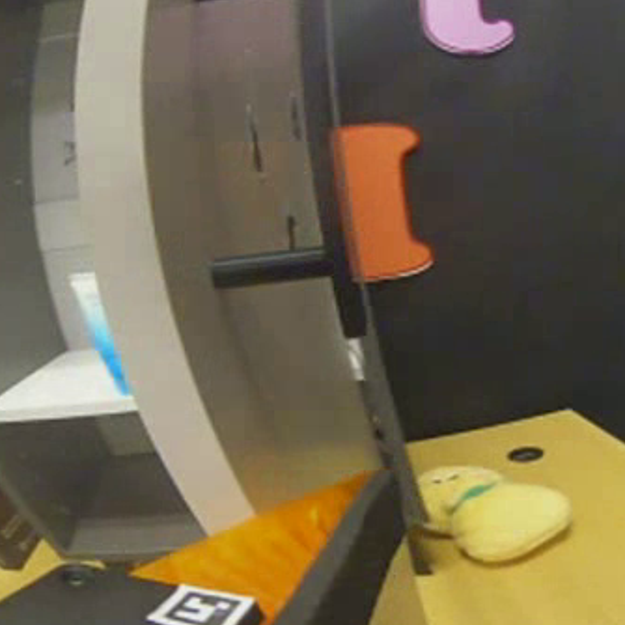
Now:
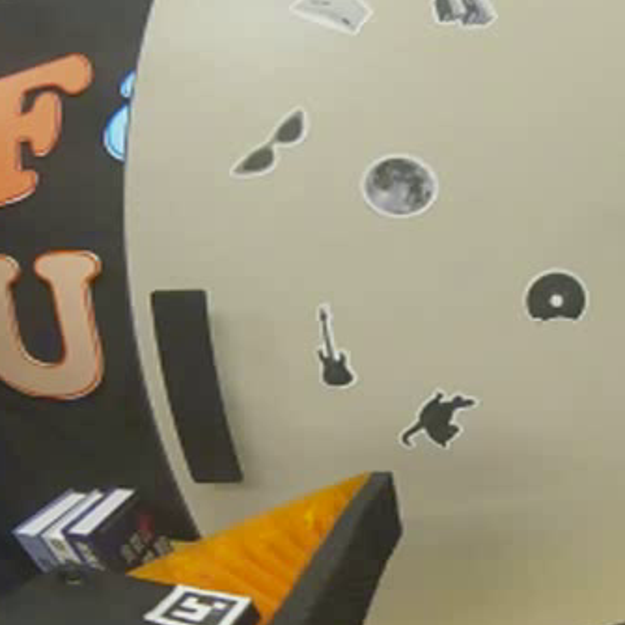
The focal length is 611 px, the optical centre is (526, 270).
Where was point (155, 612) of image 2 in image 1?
on the gripper
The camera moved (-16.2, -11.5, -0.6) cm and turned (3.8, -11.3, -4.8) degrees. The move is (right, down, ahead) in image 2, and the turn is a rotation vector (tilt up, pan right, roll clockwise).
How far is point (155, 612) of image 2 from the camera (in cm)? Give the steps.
Match in image 1: it moves with the camera, so can't triangulate
Estimated depth: about 6.7 cm
